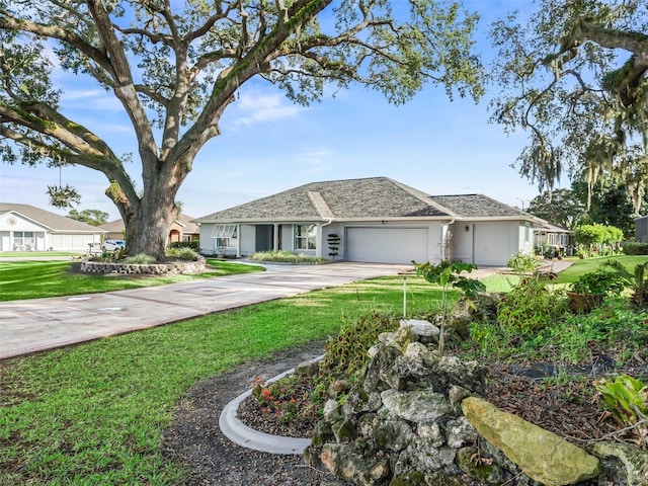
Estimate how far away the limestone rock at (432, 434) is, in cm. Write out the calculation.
Edge pixels: (417, 434), (443, 434)
Actual size ≈ 16.6 cm
Size in pixels = 443 − 417 = 26 px
Focal length ≈ 380 px
Distance = focal length × actual size ÷ size in pixels = 380 × 16.6 ÷ 26 = 242.6 cm
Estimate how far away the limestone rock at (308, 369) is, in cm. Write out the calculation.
Edge pixels: (294, 370), (318, 369)
Actual size ≈ 25.6 cm
Size in pixels = √((318 − 294)² + (370 − 369)²) = 24 px
Distance = focal length × actual size ÷ size in pixels = 380 × 25.6 ÷ 24 = 405.3 cm
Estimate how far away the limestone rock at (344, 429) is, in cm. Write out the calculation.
Edge pixels: (332, 430), (356, 430)
Actual size ≈ 17.9 cm
Size in pixels = 356 − 332 = 24 px
Distance = focal length × actual size ÷ size in pixels = 380 × 17.9 ÷ 24 = 283.4 cm
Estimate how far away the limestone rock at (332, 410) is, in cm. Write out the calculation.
Edge pixels: (331, 399), (331, 421)
Actual size ≈ 17.9 cm
Size in pixels = 421 − 399 = 22 px
Distance = focal length × actual size ÷ size in pixels = 380 × 17.9 ÷ 22 = 309.2 cm
